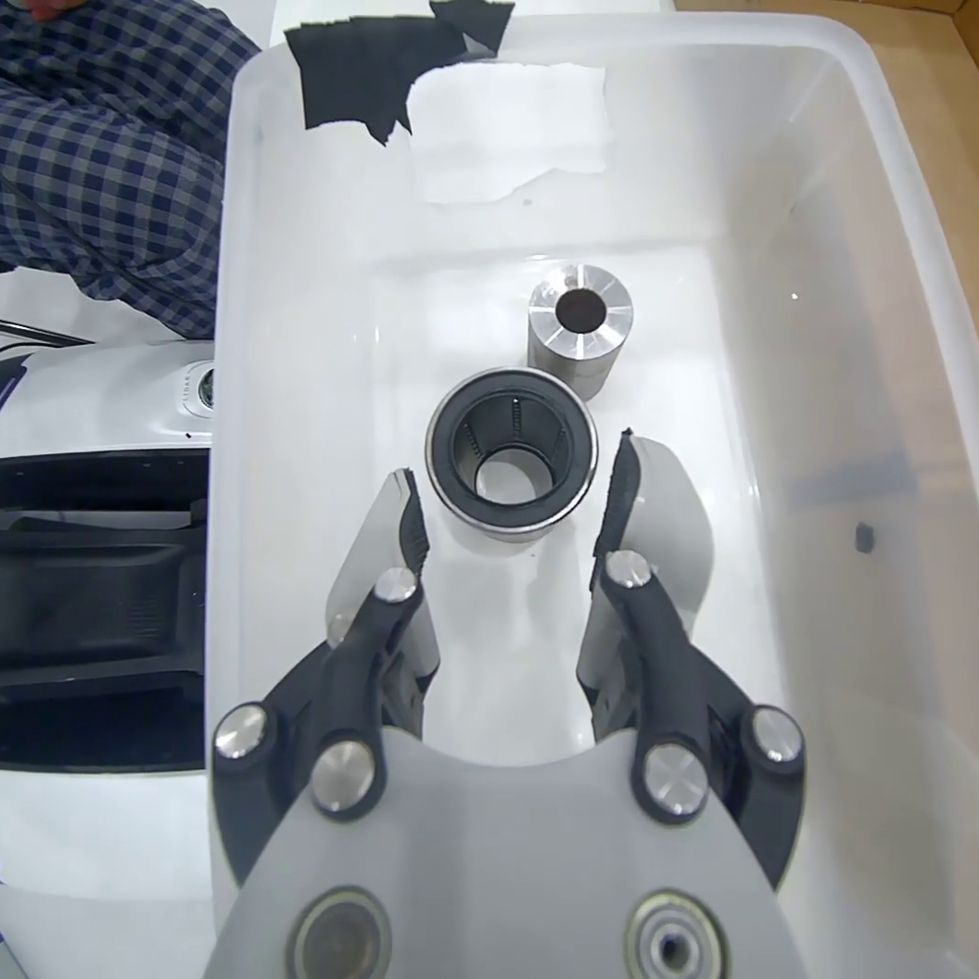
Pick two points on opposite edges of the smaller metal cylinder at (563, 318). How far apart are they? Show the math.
Physical size ≈ 3.7 cm
Edge pixels: (529, 301), (620, 348)
Size in pixels = √((620 - 529)² + (348 - 301)²) = 102 px
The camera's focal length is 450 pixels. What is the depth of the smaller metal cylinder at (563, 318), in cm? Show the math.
Distance = focal length × physical size / size in pixels = 450 × 3.7 / 102 = 16.3 cm
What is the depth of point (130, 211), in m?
0.353
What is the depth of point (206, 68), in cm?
38.0
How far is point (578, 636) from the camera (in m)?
0.187
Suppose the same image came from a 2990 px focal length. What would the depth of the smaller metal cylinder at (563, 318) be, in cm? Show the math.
Distance = focal length × physical size / size in pixels = 2990 × 3.7 / 102 = 108.5 cm
